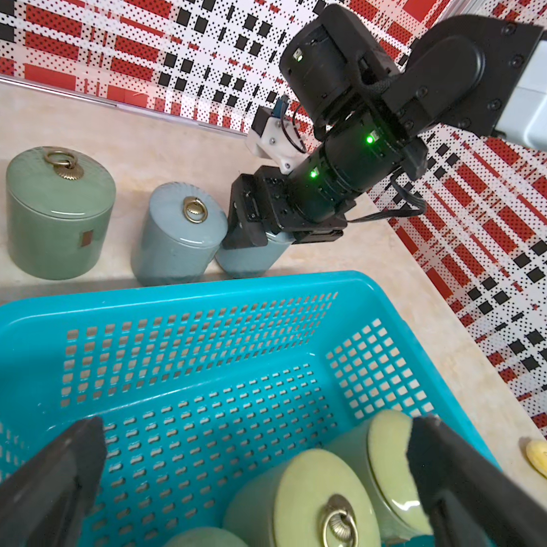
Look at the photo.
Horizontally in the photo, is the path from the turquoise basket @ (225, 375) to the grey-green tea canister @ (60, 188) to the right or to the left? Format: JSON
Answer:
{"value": "left"}
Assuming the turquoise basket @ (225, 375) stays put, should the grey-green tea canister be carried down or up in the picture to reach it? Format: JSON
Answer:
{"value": "down"}
